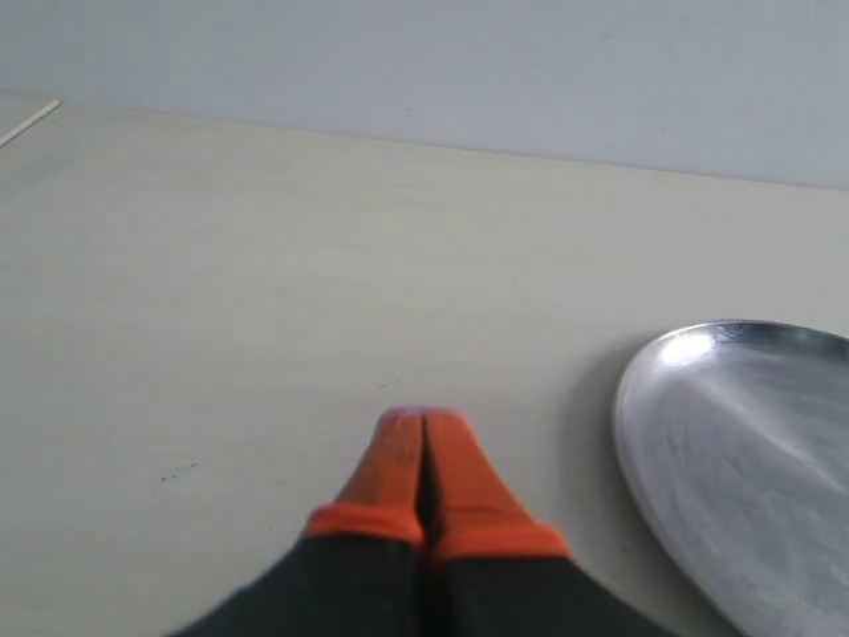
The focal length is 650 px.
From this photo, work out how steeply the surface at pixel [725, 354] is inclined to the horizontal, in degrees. 20 deg
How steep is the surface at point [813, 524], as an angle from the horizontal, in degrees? 1 deg
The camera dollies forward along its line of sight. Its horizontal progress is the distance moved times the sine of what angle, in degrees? 52 deg
